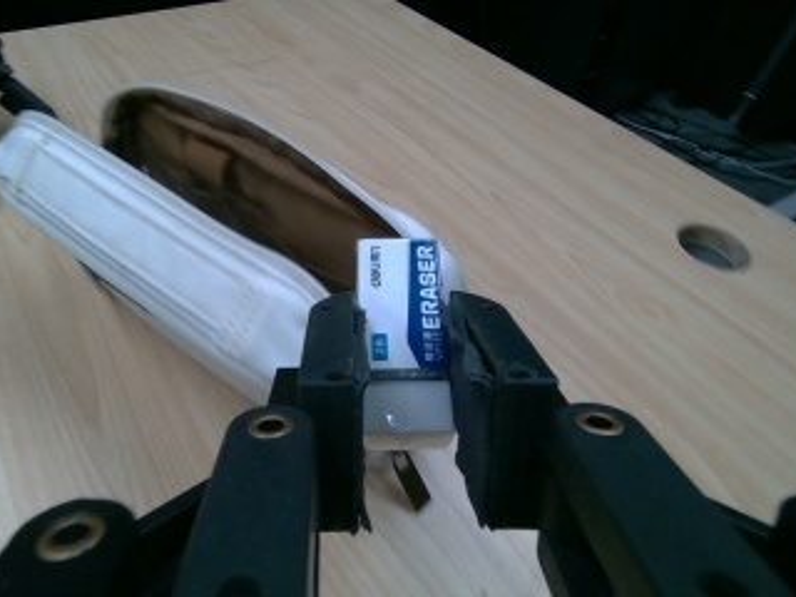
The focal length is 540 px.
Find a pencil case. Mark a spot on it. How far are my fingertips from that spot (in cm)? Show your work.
Where the fingertips would meet: at (402, 329), depth ~ 11.2 cm
Pencil case: at (160, 212), depth ~ 18.8 cm
Forward = object depth - fingertip depth = 18.8 - 11.2 = 7.6 cm
Right of the fingertips ~ -7.8 cm
Down from the fingertips ~ -3.6 cm
Distance = sqrt(forward**2 + right**2 + down**2) = sqrt(7.6**2 + (-7.8)**2 + (-3.6)**2) = 11.5 cm
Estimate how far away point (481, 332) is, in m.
0.08
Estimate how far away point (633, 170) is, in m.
0.44
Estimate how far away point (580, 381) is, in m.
0.29
